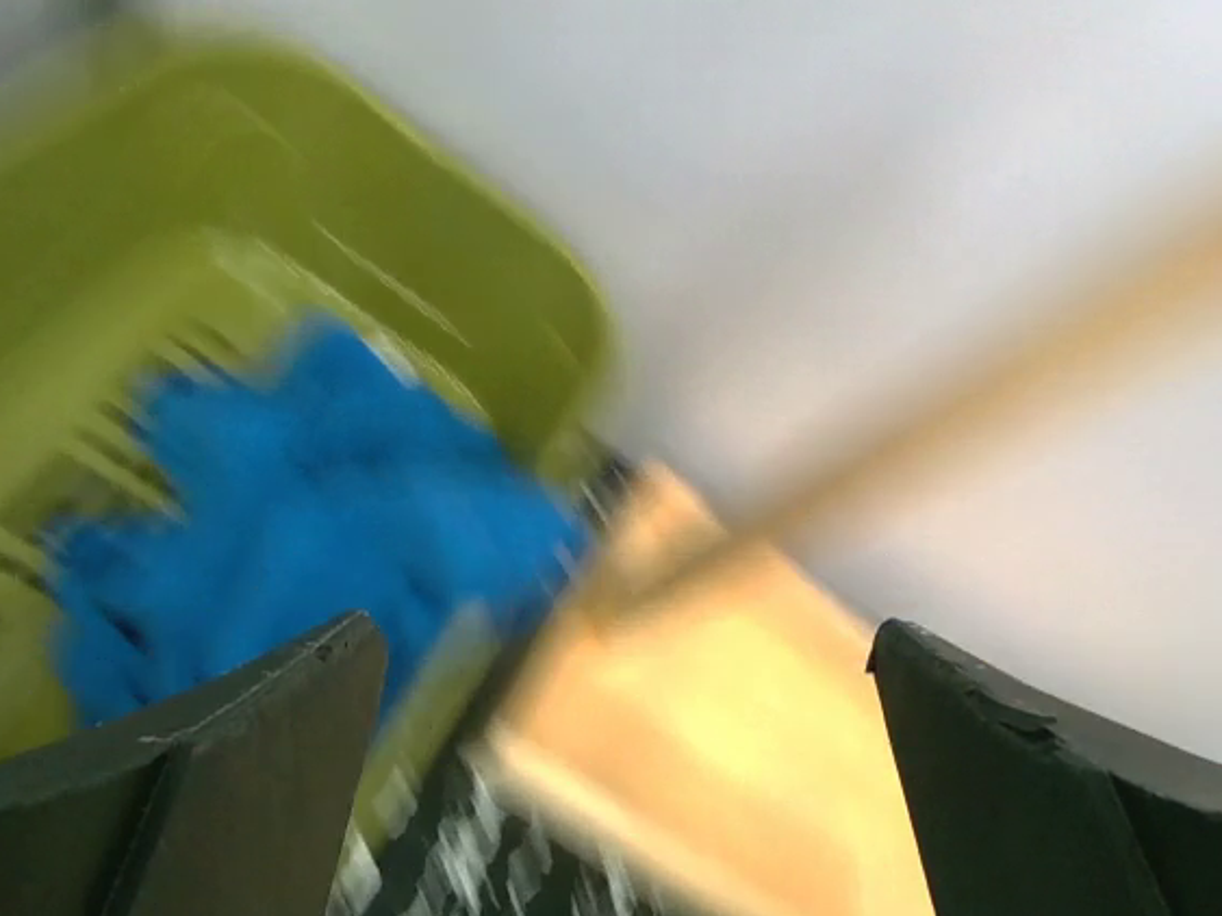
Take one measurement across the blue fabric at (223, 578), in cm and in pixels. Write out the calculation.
Physical span ≈ 25.7 cm
Edges: (63, 679), (474, 423)
Span in pixels = √((474 - 63)² + (679 - 423)²) = 484 px
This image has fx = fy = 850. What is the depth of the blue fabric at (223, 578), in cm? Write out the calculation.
Distance = focal length · physical span / span in pixels = 850 · 25.7 / 484 = 45.1 cm
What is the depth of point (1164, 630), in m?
0.600
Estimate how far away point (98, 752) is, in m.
0.084
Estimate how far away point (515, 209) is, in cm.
46.4
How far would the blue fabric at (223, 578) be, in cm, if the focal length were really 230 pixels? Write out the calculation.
Distance = focal length · physical span / span in pixels = 230 · 25.7 / 484 = 12.2 cm
